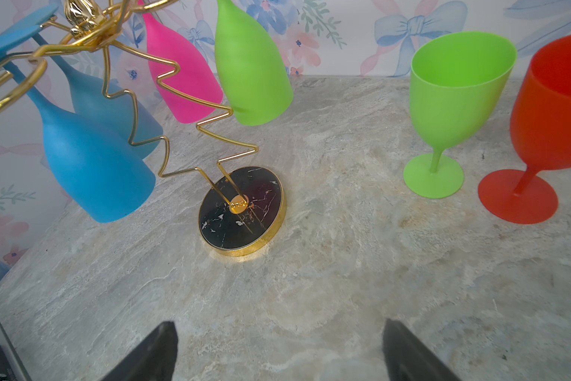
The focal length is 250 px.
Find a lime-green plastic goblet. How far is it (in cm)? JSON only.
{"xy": [462, 65], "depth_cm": 26.7}
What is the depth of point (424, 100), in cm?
24.5
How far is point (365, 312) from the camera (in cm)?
29.6
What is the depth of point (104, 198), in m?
0.255
